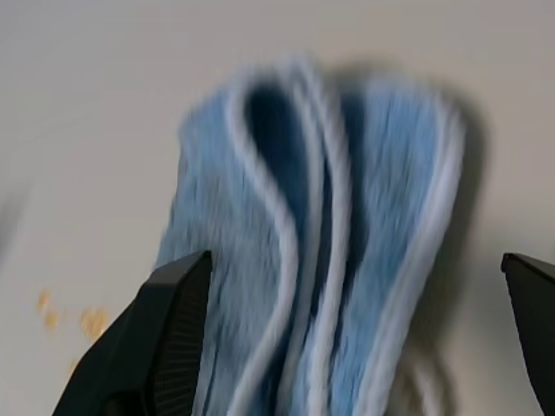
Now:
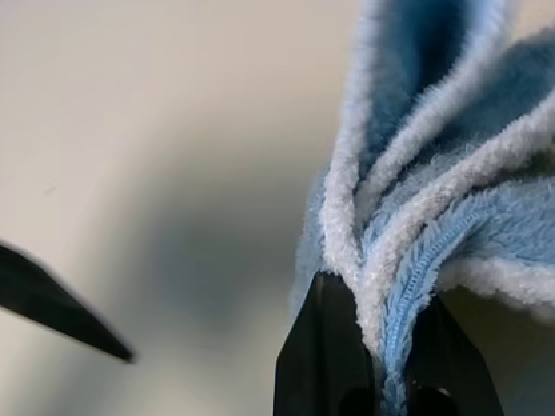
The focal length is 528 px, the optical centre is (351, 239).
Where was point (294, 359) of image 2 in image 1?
on the gripper
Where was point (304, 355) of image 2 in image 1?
on the gripper
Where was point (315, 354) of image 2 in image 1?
on the gripper
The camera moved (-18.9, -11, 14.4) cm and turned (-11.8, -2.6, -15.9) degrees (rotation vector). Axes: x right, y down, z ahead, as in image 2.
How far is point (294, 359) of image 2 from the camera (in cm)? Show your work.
Same point in image 1: it moves with the camera, so can't triangulate
Depth: about 9.5 cm
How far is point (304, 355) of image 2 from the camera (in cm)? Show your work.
Same point in image 1: it moves with the camera, so can't triangulate
Depth: about 9.6 cm
